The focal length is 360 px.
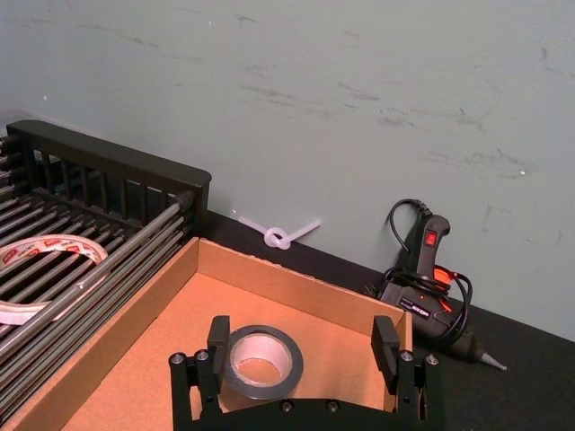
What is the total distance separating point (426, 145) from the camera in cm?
31.9

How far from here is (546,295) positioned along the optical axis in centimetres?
34.3

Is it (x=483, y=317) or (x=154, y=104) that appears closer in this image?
(x=483, y=317)

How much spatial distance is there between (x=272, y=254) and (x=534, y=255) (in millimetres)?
257

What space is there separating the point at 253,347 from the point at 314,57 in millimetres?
254

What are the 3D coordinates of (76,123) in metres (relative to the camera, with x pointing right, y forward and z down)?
(-0.277, 0.457, -0.127)

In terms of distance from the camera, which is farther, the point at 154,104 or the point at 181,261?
the point at 154,104

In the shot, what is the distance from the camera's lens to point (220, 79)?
0.360 metres

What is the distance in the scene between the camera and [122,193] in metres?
0.340

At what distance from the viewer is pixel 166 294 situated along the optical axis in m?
0.299

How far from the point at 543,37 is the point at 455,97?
6.8cm

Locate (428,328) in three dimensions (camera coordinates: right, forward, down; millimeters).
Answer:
(120, 305, 93)

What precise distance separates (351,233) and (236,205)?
0.463ft

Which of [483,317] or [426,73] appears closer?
[426,73]

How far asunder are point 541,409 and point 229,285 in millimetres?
281

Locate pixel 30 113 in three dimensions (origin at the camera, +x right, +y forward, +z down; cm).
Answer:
(-35.5, 48.0, -14.7)

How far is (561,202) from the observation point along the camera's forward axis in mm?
301

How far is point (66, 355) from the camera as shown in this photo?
8.37 inches

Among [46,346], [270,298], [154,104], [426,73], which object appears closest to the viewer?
[46,346]

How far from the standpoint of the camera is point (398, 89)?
30.6 cm

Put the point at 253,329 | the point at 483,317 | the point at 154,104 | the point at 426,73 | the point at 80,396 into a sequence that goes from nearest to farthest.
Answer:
1. the point at 80,396
2. the point at 253,329
3. the point at 426,73
4. the point at 483,317
5. the point at 154,104

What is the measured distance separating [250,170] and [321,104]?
110 millimetres

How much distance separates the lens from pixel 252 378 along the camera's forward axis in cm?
26.1
